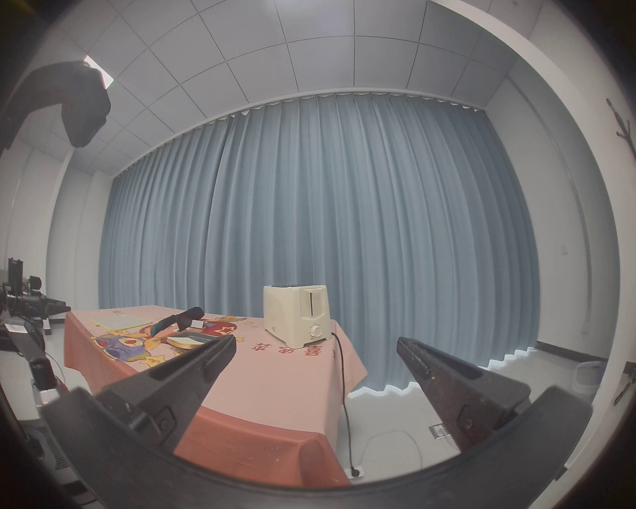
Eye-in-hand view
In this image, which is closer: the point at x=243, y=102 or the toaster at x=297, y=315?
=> The toaster at x=297, y=315.
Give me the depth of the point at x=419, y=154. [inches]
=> 42.0 inches.
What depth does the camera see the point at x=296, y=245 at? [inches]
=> 45.9 inches.
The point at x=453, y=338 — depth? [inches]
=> 38.1 inches.
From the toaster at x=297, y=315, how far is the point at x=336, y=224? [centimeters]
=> 84.6 centimeters.
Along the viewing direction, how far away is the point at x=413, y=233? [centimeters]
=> 105.6 centimeters.
